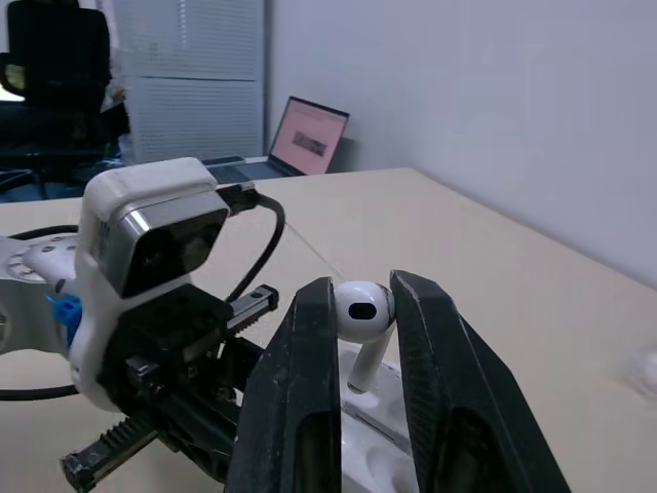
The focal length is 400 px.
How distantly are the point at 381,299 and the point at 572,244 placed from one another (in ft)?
2.229

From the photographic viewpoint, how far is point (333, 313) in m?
0.080

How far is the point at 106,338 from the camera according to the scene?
0.527 ft

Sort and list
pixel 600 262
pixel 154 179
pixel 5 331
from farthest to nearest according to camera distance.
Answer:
1. pixel 600 262
2. pixel 5 331
3. pixel 154 179

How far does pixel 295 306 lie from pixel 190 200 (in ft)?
0.267

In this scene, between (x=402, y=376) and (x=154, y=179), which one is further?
(x=154, y=179)

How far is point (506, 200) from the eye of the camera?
0.746m

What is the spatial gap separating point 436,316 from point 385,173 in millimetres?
817

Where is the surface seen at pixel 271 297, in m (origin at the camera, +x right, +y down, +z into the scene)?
(-0.030, 0.025, 0.202)

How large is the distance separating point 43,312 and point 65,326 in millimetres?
26

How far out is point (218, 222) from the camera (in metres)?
0.155

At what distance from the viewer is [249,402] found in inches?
2.47

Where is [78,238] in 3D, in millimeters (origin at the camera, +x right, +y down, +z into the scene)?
(-94, -3, 149)

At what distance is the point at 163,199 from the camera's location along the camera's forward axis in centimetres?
13.8

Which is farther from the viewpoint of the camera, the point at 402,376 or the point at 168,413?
the point at 168,413

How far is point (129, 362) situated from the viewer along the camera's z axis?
0.152 metres

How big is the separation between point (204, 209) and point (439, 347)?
0.105 m

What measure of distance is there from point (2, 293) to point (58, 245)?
0.101ft

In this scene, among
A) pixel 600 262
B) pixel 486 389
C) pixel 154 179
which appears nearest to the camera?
pixel 486 389

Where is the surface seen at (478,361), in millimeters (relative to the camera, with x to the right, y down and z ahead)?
(25, 19, 66)

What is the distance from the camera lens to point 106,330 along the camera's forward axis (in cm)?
15.9

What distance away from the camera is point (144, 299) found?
0.165m
